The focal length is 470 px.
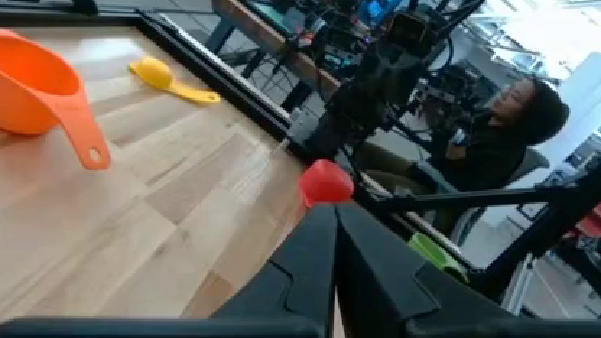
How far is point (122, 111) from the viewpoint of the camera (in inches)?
19.80

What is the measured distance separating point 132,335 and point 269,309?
0.027m

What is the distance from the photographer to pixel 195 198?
46.4 centimetres

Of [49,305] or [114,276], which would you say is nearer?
[49,305]

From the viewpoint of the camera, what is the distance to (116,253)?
33.6cm

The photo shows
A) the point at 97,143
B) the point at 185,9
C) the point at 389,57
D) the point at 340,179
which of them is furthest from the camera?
the point at 185,9

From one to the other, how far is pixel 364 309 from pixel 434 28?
0.590 meters

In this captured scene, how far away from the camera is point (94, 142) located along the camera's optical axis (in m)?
0.354

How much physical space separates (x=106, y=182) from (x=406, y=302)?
37.0cm

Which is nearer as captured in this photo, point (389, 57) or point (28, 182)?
point (28, 182)

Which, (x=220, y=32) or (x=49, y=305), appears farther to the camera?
(x=220, y=32)

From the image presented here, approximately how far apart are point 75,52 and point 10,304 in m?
0.367

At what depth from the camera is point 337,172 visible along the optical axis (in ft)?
2.176

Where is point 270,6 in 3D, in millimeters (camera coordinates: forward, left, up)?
(2245, 146, 795)

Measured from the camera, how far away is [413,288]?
0.221ft

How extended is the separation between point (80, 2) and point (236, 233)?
1.253 ft

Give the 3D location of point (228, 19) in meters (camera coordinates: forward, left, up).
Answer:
(1.748, 0.273, 0.569)

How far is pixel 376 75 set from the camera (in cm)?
57.9

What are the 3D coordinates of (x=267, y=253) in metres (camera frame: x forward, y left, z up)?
(0.473, 0.033, -0.084)

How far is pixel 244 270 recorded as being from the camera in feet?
1.391

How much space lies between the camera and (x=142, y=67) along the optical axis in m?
0.607

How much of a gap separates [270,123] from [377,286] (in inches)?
27.81

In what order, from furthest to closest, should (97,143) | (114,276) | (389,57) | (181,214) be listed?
(389,57), (181,214), (97,143), (114,276)
